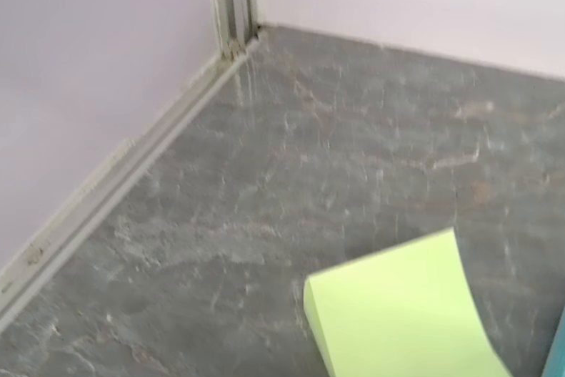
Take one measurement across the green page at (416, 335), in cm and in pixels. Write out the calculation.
Physical size ≈ 7.8 cm
Edges: (329, 371), (476, 311)
Size in pixels = √((476 − 329)² + (371 − 311)²) = 159 px
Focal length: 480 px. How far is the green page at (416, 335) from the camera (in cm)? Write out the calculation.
Depth = focal length × physical size / size in pixels = 480 × 7.8 / 159 = 23.5 cm
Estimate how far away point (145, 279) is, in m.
0.276
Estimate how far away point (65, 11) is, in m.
0.333
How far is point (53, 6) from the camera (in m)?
0.324
